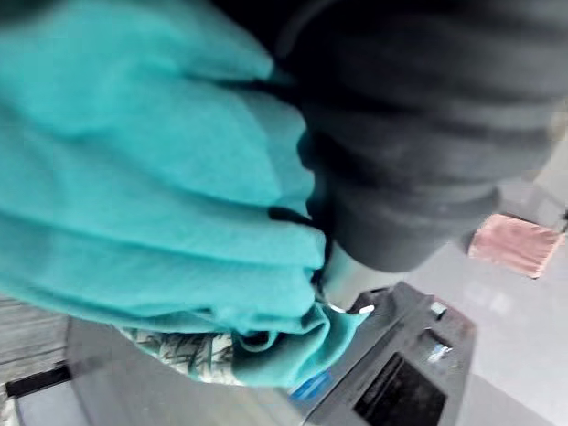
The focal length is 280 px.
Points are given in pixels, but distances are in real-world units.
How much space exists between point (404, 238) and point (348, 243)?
1.6 cm

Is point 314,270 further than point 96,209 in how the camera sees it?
Yes

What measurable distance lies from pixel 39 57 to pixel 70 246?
0.134ft

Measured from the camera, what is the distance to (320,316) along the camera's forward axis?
0.096 meters

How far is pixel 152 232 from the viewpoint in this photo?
0.230ft

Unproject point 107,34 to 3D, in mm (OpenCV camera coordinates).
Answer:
(-35, -35, 57)

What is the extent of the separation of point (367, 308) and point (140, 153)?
0.288 feet

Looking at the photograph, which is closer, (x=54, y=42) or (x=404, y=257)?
(x=54, y=42)

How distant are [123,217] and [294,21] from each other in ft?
0.191

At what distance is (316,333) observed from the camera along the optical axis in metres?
0.100

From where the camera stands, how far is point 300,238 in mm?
78

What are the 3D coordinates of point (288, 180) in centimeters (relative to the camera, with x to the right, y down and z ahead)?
(0.1, -0.9, 7.4)

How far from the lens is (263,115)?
6.8cm

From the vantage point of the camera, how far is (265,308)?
8.2 centimetres

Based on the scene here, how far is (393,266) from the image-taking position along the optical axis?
0.271 ft

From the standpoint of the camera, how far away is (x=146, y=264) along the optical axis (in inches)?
2.86

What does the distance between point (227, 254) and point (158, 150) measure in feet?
0.099

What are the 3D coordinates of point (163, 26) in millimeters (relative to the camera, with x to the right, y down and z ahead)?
(-24, -37, 58)

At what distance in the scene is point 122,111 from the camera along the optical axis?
0.207ft

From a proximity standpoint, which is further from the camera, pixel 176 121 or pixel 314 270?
pixel 314 270
